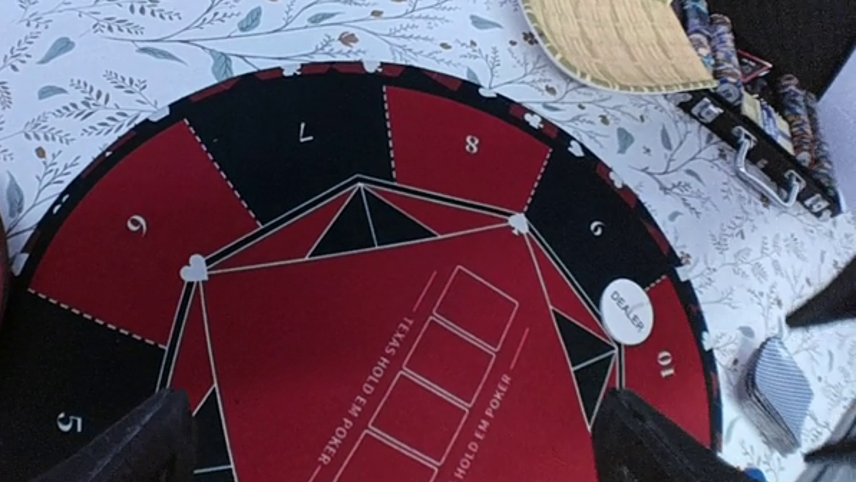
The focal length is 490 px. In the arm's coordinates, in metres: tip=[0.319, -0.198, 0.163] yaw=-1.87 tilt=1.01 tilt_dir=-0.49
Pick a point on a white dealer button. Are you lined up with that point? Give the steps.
White dealer button: pixel (627, 310)
Where the gripper would land, going straight down: (309, 430)
Gap right in the image: about 0.211 m
Gap up in the image: about 0.071 m
Image right, in the arm's axes = (cos(yaw), sin(yaw)) = (cos(-1.87), sin(-1.87)) = (-0.295, -0.956)
Image up, in the arm's axes = (-sin(yaw), cos(yaw)) = (0.956, -0.295)
Move = gap right * image right + gap up * image up = 0.211 * (-0.295, -0.956) + 0.071 * (0.956, -0.295) = (0.006, -0.223) m
Target = tip + move = (0.319, -0.198) + (0.006, -0.223) = (0.325, -0.421) m
Distance to move = sqrt(0.006^2 + (-0.223)^2) = 0.223 m
Lined up (within 0.02 m)? 0.223 >= 0.02, so no
